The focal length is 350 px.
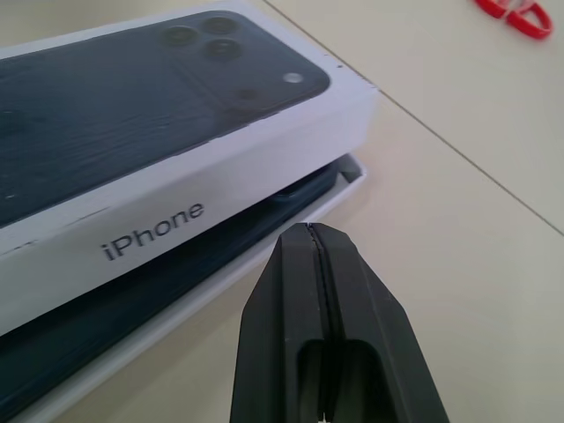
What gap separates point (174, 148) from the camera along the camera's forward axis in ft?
0.325

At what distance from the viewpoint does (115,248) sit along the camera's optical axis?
93 millimetres

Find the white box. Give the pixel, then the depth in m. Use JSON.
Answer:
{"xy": [176, 308], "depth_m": 0.110}

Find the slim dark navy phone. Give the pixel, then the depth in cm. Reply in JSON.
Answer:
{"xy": [159, 273], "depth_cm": 10.9}

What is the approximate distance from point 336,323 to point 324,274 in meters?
0.012

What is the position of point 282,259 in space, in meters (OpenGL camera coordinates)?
(0.001, -0.010, -0.074)

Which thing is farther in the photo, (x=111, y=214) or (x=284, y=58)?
(x=284, y=58)

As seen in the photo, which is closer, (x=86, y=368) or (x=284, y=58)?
(x=86, y=368)

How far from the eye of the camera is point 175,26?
0.142 meters

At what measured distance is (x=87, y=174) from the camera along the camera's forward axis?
9.1cm

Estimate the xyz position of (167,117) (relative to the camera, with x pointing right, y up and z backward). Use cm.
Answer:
(-3.4, 2.9, -10.7)

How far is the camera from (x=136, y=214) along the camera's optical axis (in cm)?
9.1

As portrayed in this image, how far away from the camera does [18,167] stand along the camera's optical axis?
0.090 meters

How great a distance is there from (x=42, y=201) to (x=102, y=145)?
0.072 ft

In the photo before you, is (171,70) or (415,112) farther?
(415,112)

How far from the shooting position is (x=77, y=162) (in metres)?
0.093

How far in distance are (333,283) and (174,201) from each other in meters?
0.052

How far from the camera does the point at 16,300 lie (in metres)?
0.084

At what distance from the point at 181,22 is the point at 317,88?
6.8cm
